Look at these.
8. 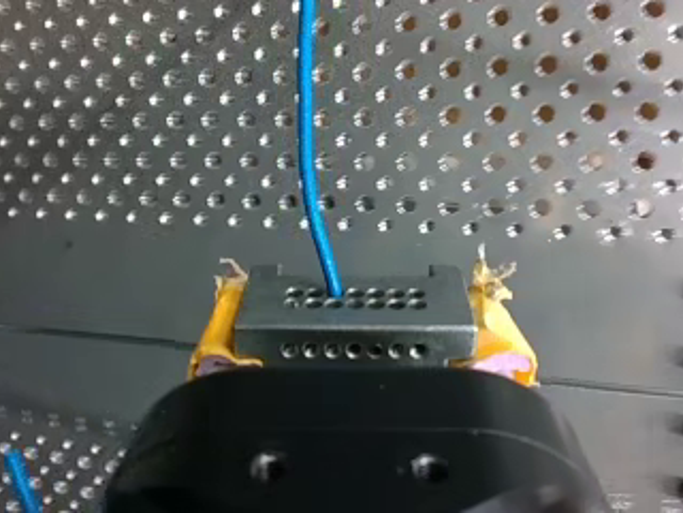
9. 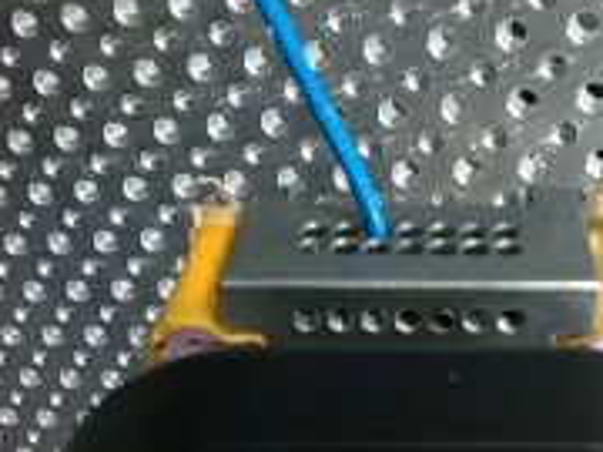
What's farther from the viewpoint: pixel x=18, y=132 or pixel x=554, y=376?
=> pixel x=18, y=132
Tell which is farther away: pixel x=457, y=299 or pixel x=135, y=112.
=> pixel x=135, y=112
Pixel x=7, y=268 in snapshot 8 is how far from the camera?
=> approx. 38.5 cm
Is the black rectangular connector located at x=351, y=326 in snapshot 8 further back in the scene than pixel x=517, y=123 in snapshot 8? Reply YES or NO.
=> NO
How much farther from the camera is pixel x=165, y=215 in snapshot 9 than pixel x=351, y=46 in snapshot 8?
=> 5.2 cm
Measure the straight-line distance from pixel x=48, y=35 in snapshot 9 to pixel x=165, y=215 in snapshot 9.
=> approx. 7.0 cm
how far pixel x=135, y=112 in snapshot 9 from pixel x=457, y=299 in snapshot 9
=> approx. 23.8 cm
